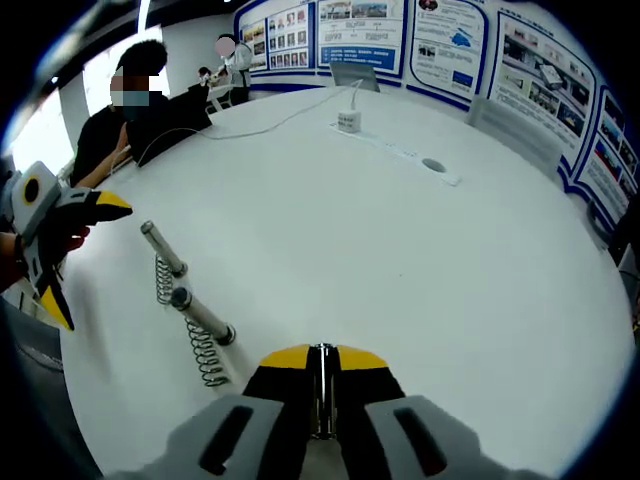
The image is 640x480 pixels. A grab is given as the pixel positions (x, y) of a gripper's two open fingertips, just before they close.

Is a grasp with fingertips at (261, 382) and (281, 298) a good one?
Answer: No

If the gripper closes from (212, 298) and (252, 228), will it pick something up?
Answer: No

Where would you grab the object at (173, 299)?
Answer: [[193, 358], [222, 287]]

